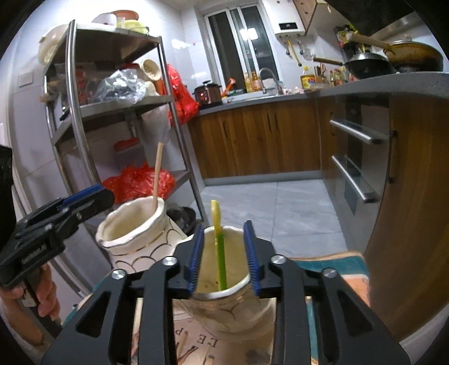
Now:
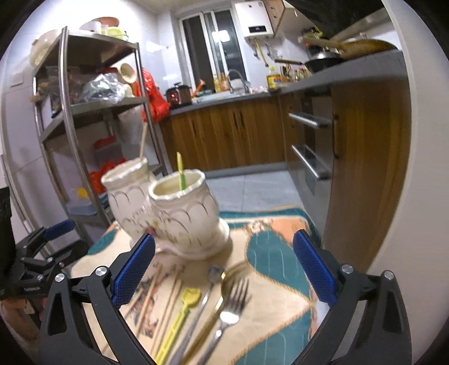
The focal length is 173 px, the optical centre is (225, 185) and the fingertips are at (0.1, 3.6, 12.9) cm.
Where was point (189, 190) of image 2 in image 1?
[235, 289]
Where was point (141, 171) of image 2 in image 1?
[154, 230]
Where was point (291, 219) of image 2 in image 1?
[353, 277]
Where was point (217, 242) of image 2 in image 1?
[263, 326]
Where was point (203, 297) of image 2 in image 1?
out of view
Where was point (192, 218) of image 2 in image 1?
[238, 315]
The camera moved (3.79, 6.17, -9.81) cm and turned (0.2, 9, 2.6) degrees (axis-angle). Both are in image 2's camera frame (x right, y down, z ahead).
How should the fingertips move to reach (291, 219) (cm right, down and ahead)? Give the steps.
Match in image 1: (353, 277)
Lens distortion: too large to triangulate
Depth ≈ 28.4 cm
Right of the camera ≈ 11.7 cm
Down from the camera ≈ 5.9 cm
From the fingertips = (right, down, depth) - fingertips = (11.7, 5.9, 28.4) - (0.1, 3.6, 12.9) = (11.6, 2.3, 15.5) cm
Between the fingers? no
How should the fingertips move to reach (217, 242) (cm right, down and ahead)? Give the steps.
Match in image 1: (263, 326)
Lens distortion: too large to triangulate
Depth ≈ 24.2 cm
Right of the camera ≈ -1.1 cm
Down from the camera ≈ 8.3 cm
From the fingertips = (right, down, depth) - fingertips = (-1.1, 8.3, 24.2) - (0.1, 3.6, 12.9) = (-1.2, 4.7, 11.3) cm
Between the fingers? no
